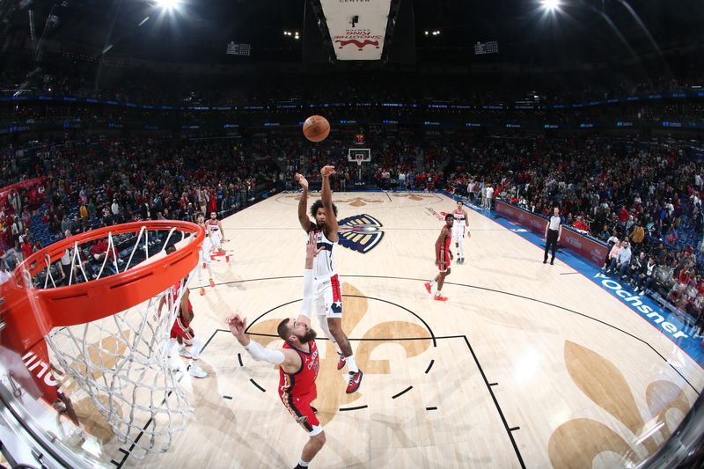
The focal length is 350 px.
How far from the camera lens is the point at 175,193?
14305 mm

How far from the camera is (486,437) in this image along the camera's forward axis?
351 centimetres

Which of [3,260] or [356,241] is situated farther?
[356,241]

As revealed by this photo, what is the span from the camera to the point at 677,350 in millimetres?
2428

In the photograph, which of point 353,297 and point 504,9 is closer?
point 353,297

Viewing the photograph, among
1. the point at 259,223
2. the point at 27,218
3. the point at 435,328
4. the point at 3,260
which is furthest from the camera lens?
the point at 259,223

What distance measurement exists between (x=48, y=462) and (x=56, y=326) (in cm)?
73

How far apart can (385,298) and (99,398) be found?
15.5ft

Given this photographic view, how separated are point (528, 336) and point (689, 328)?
136 inches

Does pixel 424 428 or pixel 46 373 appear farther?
pixel 424 428

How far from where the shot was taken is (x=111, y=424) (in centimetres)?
304

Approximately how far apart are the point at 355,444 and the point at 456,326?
119 inches

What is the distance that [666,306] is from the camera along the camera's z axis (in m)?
6.22

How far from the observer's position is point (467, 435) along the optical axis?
11.6 ft

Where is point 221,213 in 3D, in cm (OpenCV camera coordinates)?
(-592, -96, 1573)

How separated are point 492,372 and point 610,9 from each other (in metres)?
4.07

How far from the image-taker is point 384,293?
23.5 feet

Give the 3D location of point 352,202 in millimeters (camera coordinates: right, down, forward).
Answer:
(23, -1660, 18188)

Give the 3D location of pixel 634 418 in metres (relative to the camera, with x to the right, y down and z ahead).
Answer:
(2.94, 1.91, 3.61)

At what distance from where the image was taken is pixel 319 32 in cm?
945

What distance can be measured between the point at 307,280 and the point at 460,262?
18.6 feet

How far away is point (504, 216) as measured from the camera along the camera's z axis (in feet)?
50.3

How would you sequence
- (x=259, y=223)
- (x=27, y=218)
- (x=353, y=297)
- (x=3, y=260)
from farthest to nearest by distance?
(x=259, y=223), (x=353, y=297), (x=27, y=218), (x=3, y=260)
